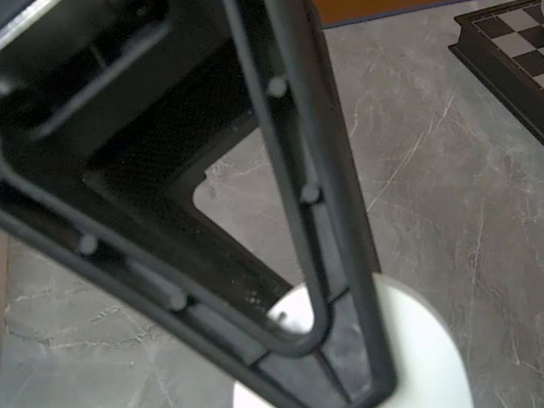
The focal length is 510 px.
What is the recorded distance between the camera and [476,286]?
0.390m

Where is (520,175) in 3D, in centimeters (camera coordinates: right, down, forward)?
(23.8, -2.6, 45.9)

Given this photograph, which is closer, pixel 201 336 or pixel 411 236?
pixel 201 336

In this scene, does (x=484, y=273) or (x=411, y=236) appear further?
(x=411, y=236)

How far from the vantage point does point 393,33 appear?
2.032 ft

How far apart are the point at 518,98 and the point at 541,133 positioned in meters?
0.043

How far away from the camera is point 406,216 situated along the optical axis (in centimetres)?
44.0

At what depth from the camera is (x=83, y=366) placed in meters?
0.386

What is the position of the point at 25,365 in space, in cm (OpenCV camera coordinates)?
(-17.0, 10.7, 39.1)

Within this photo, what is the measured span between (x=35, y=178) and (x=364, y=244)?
0.049 metres

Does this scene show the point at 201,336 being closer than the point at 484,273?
Yes

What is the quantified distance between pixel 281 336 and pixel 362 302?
13mm

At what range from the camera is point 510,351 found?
0.354 meters

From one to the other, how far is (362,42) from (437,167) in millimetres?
209

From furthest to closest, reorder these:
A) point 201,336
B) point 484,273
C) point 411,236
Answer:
point 411,236 > point 484,273 > point 201,336

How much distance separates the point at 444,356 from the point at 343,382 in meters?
0.018

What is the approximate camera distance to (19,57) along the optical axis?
0.253 ft

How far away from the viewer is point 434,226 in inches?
16.97

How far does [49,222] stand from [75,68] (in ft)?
0.073

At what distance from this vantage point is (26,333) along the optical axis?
407mm

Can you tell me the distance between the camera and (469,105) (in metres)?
0.526

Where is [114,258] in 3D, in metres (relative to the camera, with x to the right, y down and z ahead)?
(-0.024, 0.008, 0.084)

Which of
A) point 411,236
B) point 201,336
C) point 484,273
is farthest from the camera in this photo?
point 411,236
